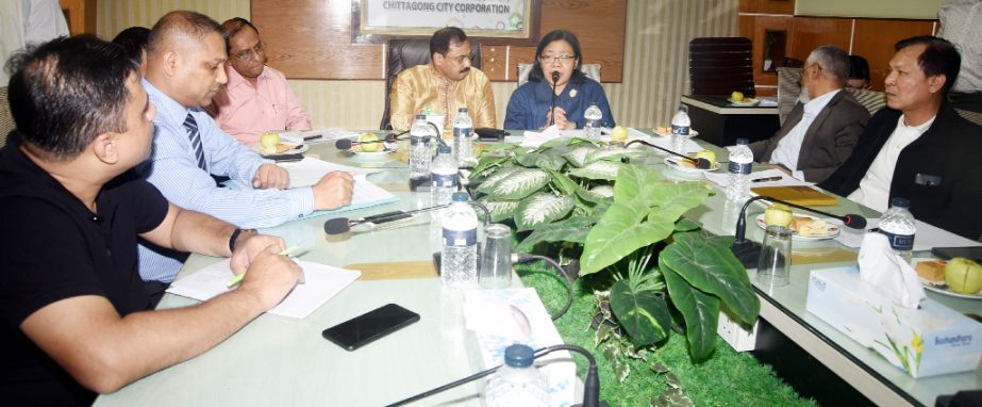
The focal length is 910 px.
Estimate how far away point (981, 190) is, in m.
2.276
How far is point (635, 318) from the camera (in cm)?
159.6
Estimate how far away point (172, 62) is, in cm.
210.4
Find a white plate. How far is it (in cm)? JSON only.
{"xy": [829, 228], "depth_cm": 192.6}
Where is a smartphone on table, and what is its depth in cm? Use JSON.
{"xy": [370, 326], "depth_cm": 141.2}
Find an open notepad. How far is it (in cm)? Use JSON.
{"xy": [293, 302], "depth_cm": 149.2}
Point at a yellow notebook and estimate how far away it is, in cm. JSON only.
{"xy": [798, 195], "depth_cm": 218.4}
